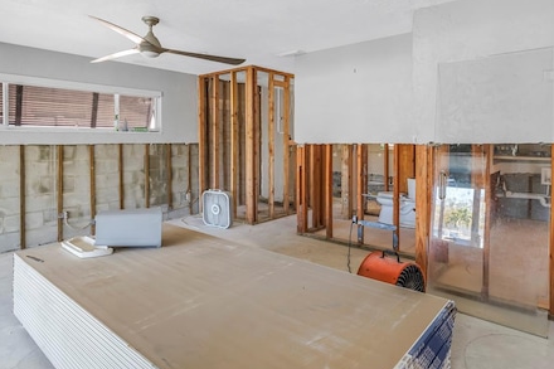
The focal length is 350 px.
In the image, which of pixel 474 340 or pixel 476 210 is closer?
pixel 474 340

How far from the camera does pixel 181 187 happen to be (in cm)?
624

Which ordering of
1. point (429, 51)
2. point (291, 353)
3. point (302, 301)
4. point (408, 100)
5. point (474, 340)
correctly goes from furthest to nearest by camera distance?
1. point (408, 100)
2. point (429, 51)
3. point (474, 340)
4. point (302, 301)
5. point (291, 353)

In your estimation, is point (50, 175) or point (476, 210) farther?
point (50, 175)

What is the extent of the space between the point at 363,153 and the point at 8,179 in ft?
15.0

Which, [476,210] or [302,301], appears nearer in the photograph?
[302,301]

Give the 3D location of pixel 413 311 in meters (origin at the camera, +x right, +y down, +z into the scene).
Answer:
(0.68, 0.64, 1.88)

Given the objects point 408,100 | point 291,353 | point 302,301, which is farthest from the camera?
point 408,100

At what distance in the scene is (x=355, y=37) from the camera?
403 centimetres

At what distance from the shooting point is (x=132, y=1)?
2822 millimetres

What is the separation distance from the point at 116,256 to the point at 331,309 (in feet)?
5.39

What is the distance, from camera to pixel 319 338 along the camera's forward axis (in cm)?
162

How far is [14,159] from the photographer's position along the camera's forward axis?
4162mm

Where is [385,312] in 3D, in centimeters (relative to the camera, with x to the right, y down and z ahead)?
(54, 64, 186)

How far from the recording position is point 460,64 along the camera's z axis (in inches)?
122

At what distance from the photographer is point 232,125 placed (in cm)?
595

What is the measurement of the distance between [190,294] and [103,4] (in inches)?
103

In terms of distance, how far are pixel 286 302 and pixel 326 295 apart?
0.25m

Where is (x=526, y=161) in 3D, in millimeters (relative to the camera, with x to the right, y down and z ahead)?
(2401, -236, 3563)

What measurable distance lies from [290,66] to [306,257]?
303 centimetres

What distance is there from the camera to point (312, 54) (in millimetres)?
4685

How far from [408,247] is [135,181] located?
13.7 feet

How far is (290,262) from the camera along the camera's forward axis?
8.38 feet
